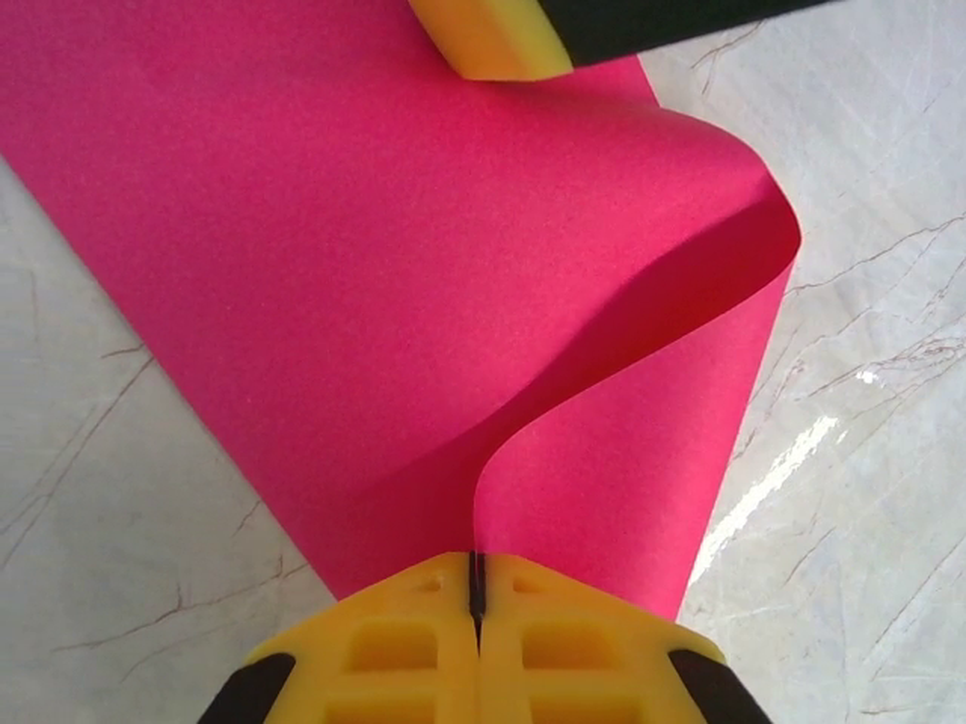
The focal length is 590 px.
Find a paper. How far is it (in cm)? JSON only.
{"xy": [417, 282], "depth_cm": 9.3}
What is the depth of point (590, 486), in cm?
10.8
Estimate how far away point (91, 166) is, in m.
0.076
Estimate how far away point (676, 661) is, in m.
0.060
